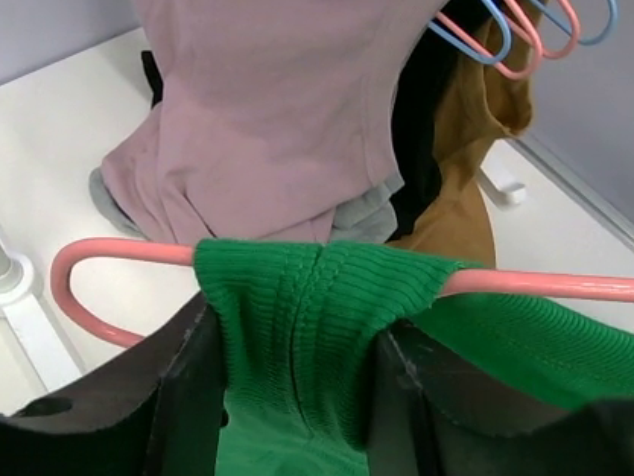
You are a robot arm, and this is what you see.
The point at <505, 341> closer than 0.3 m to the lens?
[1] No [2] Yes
2

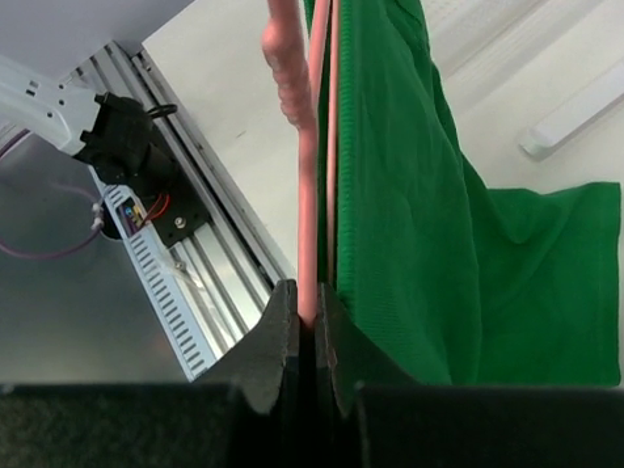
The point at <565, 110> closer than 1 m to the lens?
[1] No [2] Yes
2

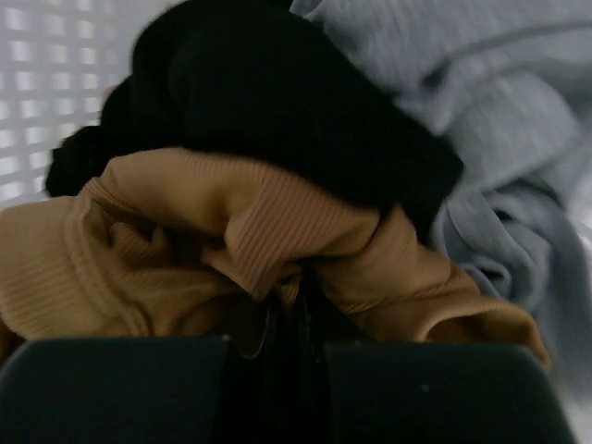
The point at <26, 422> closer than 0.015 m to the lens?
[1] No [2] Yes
1

